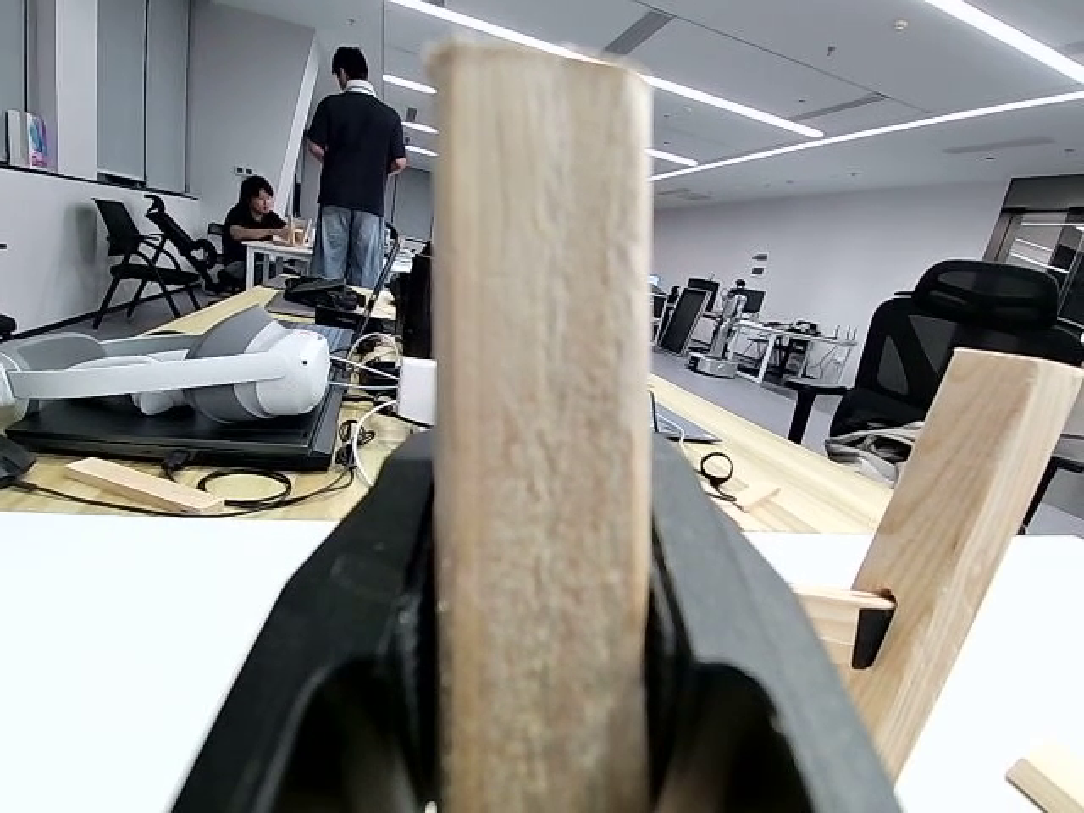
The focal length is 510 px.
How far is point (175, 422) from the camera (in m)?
0.497
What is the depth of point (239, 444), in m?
0.480
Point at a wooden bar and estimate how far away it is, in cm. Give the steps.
Position in the image: (544, 195)
Opposite edges: (441, 428), (644, 428)
Apparent size = 644 - 441 = 203 px
Actual size ≈ 2.3 cm
Depth = focal length × actual size / apparent size = 510 × 2.3 / 203 = 5.8 cm
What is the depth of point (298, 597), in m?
0.059
